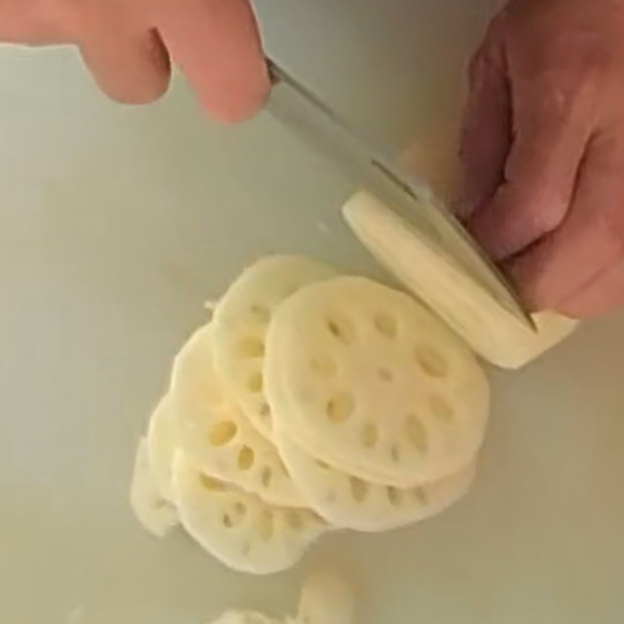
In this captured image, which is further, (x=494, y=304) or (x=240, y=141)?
(x=240, y=141)

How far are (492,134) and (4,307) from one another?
20.2 centimetres

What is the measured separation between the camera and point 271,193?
0.415 metres

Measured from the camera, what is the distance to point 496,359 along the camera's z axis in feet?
1.236

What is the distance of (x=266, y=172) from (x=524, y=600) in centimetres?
18.1

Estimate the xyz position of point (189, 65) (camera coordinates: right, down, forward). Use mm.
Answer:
(-28, -57, 254)

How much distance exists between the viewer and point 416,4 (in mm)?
428

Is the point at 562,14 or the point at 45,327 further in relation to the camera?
the point at 45,327

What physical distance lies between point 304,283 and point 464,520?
0.104 m

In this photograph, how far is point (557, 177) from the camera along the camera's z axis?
0.300 m

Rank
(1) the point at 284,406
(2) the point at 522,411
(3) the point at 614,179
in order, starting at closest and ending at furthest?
(3) the point at 614,179 → (1) the point at 284,406 → (2) the point at 522,411

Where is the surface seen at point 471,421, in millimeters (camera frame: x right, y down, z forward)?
(55, 37, 383)

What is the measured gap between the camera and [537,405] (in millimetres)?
408

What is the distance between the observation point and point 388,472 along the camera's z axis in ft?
1.208

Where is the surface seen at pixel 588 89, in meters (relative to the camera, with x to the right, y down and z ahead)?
(0.080, -0.064, 0.315)

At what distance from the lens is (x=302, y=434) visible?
0.363 metres

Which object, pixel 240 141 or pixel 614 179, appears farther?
pixel 240 141

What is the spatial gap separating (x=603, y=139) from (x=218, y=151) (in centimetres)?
15.9

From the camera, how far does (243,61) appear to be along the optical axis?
9.99 inches

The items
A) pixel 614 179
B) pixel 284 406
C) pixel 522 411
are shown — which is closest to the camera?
pixel 614 179

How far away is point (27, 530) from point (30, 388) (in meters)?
0.050

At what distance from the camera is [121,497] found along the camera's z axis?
16.02 inches

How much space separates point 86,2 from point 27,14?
1.6cm
